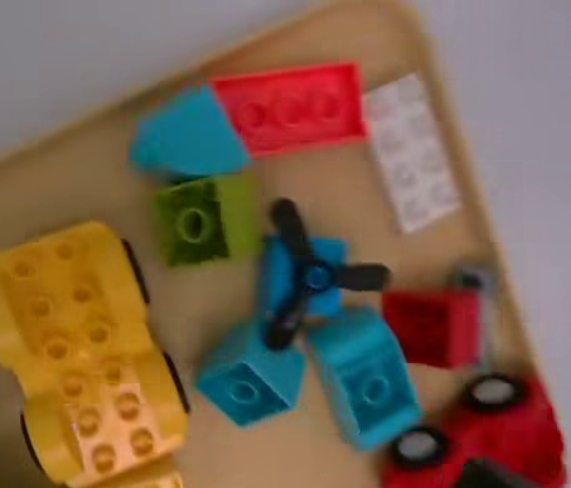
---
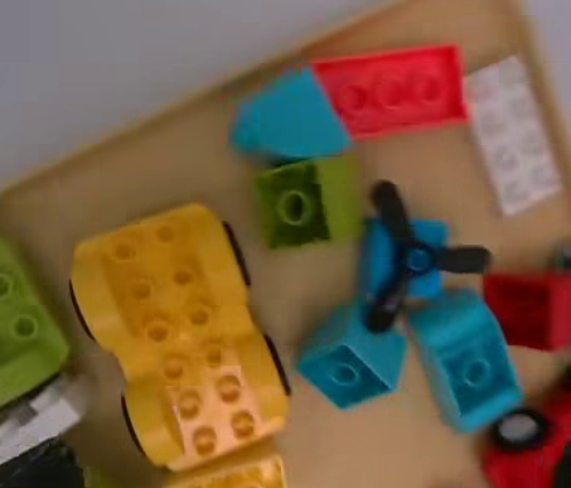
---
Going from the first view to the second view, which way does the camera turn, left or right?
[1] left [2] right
1
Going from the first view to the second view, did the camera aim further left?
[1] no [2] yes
2
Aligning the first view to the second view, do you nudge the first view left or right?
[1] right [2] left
1
